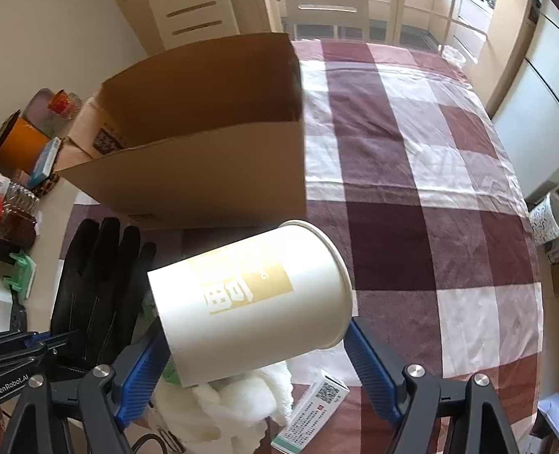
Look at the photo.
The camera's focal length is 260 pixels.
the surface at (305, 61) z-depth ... 40.0 cm
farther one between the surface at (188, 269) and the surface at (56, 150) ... The surface at (56, 150)
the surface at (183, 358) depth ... 8.5 cm
